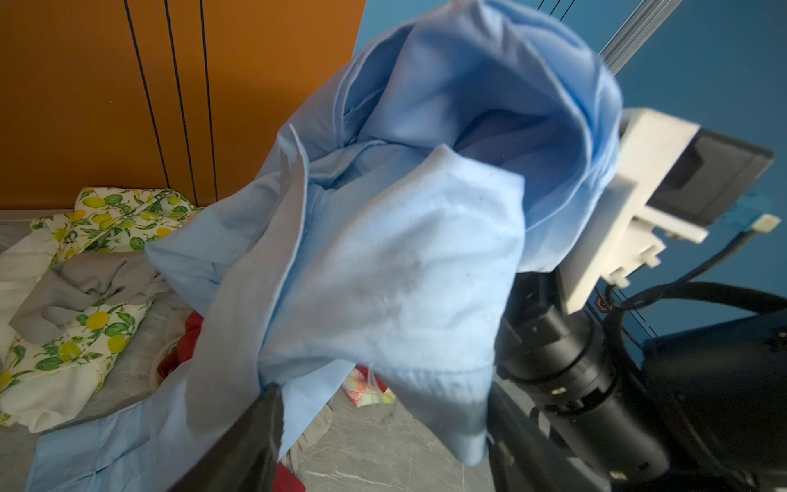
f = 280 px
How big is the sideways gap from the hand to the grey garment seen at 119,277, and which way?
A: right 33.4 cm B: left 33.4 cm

B

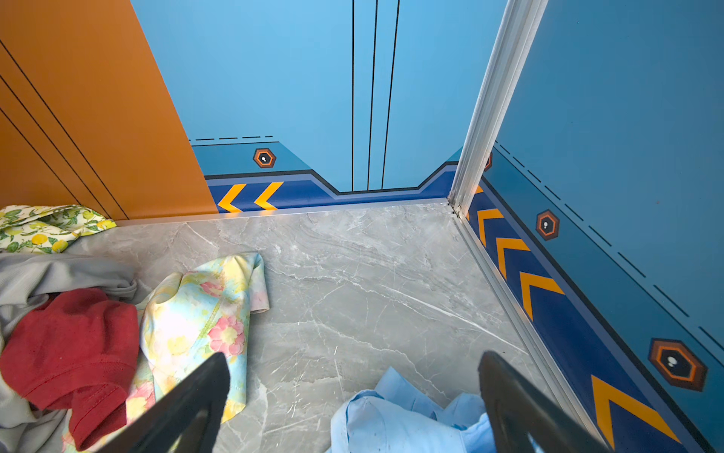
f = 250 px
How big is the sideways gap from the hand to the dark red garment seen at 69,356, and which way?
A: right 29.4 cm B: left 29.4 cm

B

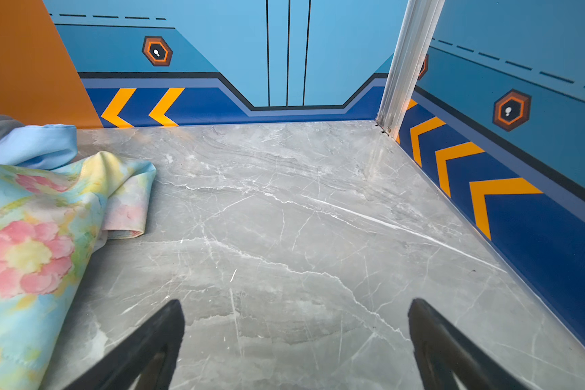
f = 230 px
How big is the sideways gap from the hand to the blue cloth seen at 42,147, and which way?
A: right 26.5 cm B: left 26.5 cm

B

